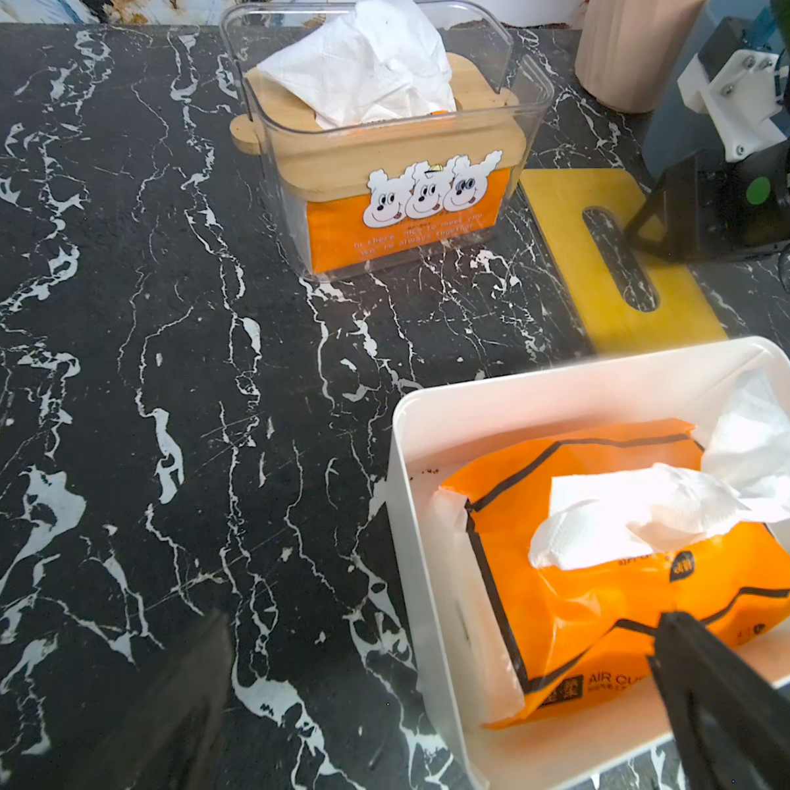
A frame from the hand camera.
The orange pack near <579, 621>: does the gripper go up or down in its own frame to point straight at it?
down
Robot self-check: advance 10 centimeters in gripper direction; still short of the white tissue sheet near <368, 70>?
yes
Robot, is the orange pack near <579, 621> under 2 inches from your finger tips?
no
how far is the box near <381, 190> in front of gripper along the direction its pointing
around 22.0 centimeters
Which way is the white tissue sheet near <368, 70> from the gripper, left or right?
left
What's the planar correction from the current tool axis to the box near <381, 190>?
left by 4.0 centimeters / up by 6.7 centimeters
